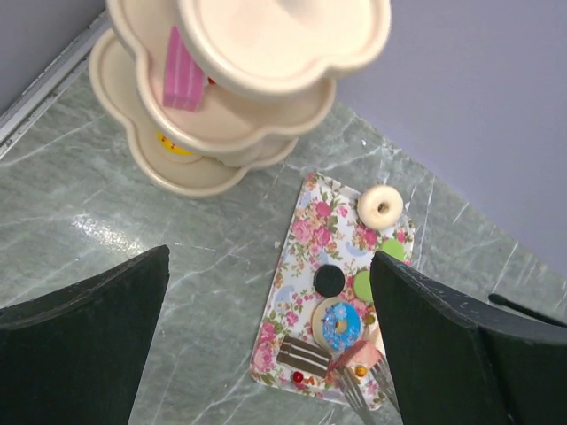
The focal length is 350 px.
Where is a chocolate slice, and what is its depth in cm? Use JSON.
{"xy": [298, 353], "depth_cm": 43.5}
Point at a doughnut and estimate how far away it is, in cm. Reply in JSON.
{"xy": [381, 204], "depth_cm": 53.4}
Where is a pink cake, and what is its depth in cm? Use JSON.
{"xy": [183, 77], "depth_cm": 30.7}
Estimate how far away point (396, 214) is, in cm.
52.4
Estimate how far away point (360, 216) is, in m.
0.526
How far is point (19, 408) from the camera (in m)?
0.069
